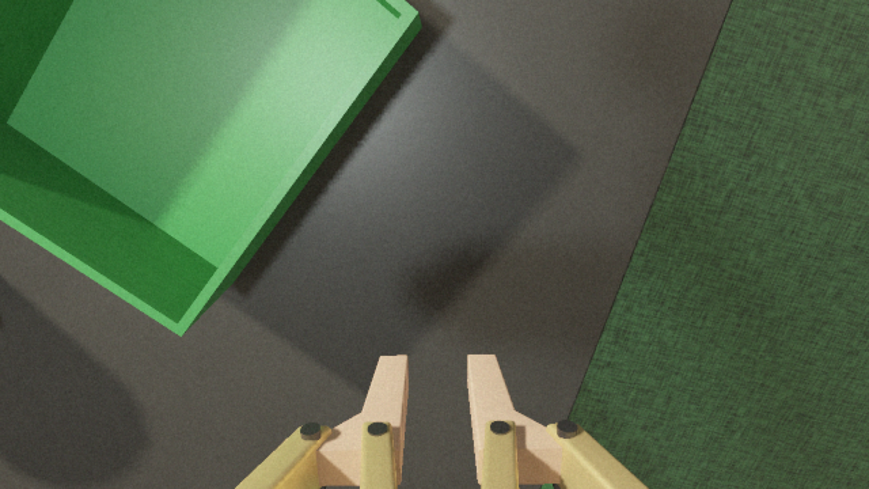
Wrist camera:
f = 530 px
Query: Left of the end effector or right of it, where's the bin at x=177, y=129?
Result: left
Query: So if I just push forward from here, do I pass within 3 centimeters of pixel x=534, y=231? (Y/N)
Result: N.
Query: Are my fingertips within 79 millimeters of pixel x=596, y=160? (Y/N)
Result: N.
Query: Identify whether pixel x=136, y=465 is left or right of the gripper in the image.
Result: left
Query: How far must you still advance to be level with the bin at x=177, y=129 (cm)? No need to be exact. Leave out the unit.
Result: 13
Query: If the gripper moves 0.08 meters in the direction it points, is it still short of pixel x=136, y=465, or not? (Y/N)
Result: Y.
